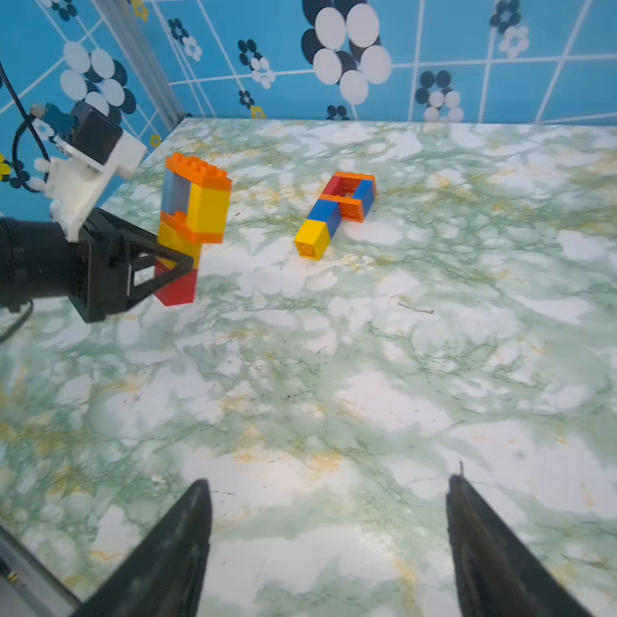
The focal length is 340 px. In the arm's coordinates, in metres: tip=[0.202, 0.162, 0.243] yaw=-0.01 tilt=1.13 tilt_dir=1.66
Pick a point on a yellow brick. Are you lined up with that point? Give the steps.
Yellow brick: at (315, 234)
Where the gripper would land if lowered vertically: (386, 558)
Gap right in the image ~ -0.053 m
Gap up in the image ~ 0.325 m
Image right, in the arm's axes = (cos(yaw), sin(yaw)) = (cos(-0.01), sin(-0.01)) = (1.000, -0.010)
Image up, in the arm's axes = (-sin(yaw), cos(yaw)) = (0.010, 1.000)
Move = gap right * image right + gap up * image up = -0.053 * (1.000, -0.010) + 0.325 * (0.010, 1.000) = (-0.050, 0.326) m
Goal = tip + move = (0.202, 0.162) + (-0.050, 0.326) = (0.152, 0.488) m
Distance to move = sqrt((-0.050)**2 + 0.326**2) = 0.330 m
Lined up (within 0.02 m)? 0.330 >= 0.02, so no
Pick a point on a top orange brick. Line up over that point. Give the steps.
Top orange brick: at (209, 176)
Where the gripper would land if lowered vertically: (386, 558)
Gap right in the image ~ -0.113 m
Gap up in the image ~ 0.246 m
Image right, in the arm's axes = (cos(yaw), sin(yaw)) = (cos(-0.01), sin(-0.01)) = (1.000, -0.010)
Image up, in the arm's axes = (-sin(yaw), cos(yaw)) = (0.010, 1.000)
Move = gap right * image right + gap up * image up = -0.113 * (1.000, -0.010) + 0.246 * (0.010, 1.000) = (-0.111, 0.247) m
Goal = tip + move = (0.202, 0.162) + (-0.111, 0.247) = (0.091, 0.409) m
Distance to move = sqrt((-0.111)**2 + 0.247**2) = 0.271 m
Lined up to begin with (within 0.02 m)? 0.271 >= 0.02, so no
